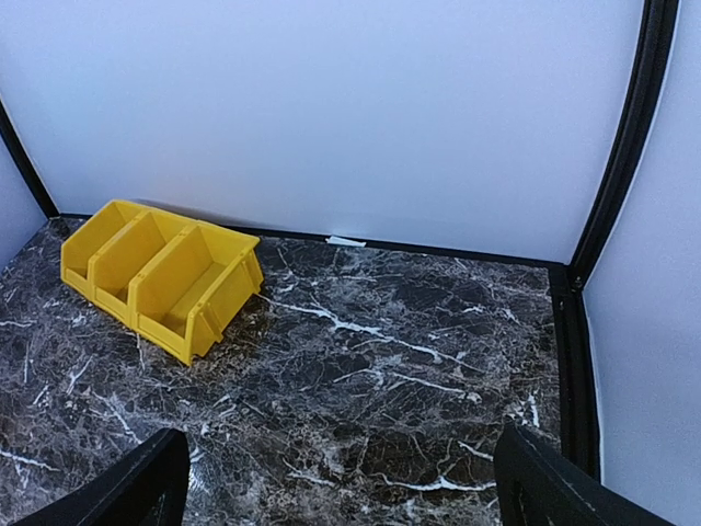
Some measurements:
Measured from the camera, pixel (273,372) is 42.7 cm away.
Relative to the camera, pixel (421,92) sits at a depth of 41.3 cm.
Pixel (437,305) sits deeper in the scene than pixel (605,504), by 42.3 cm.
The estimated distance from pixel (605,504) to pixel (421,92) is 44.4 cm.
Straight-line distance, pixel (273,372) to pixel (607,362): 42.3 cm.
